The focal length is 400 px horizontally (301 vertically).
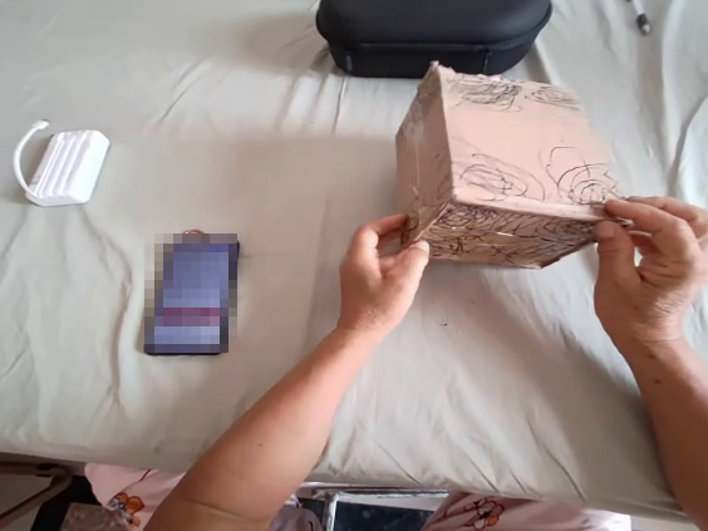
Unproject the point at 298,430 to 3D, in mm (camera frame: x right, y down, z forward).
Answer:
(-42, 162, 287)

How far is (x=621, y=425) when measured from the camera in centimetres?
31.1

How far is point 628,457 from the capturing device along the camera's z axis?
29.9 centimetres

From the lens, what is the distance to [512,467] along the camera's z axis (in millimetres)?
305

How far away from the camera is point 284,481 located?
0.285 metres

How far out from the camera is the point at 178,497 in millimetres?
267

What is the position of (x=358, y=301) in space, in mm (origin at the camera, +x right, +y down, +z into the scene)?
(4, 38, 314)

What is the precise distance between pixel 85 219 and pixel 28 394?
0.267 m

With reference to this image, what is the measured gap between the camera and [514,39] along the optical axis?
1.630 feet

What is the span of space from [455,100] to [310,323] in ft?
0.937

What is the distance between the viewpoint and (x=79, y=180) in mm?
504

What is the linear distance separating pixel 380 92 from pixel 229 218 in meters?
0.324

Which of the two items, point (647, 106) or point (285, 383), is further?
point (647, 106)

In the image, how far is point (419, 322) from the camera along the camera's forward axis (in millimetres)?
374

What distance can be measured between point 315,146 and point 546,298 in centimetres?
36.6

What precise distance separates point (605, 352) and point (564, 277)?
97 mm

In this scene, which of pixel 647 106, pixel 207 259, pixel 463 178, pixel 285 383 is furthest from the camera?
pixel 647 106

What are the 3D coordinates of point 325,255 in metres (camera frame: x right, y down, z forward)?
(-0.031, -0.013, 0.424)

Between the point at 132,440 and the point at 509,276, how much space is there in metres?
0.402

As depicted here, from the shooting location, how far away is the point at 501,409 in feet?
1.078

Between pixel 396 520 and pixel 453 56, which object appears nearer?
pixel 453 56

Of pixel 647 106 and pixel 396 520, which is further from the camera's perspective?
pixel 396 520

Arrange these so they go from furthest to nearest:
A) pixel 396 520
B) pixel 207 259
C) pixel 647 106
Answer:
1. pixel 396 520
2. pixel 647 106
3. pixel 207 259
